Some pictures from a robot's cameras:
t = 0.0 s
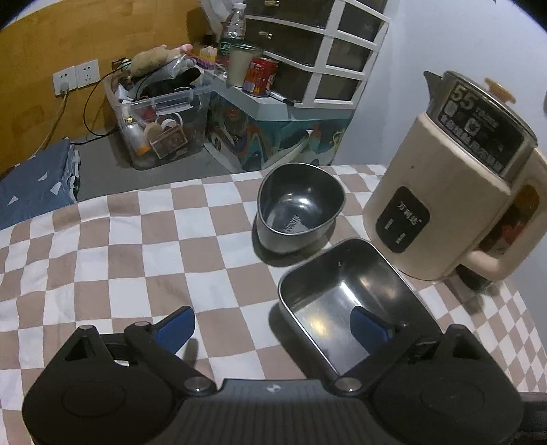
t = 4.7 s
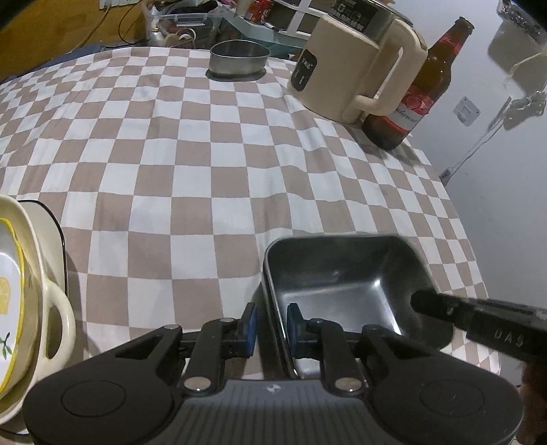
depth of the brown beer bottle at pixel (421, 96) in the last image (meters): 0.26
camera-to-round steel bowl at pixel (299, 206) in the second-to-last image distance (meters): 0.28
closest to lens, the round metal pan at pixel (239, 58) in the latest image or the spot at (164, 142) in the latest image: spot at (164, 142) in the latest image
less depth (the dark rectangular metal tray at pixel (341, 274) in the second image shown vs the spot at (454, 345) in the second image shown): dark rectangular metal tray at pixel (341, 274) in the second image shown
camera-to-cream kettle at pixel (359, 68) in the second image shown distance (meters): 0.27
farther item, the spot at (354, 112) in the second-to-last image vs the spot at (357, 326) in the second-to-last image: spot at (354, 112) in the second-to-last image
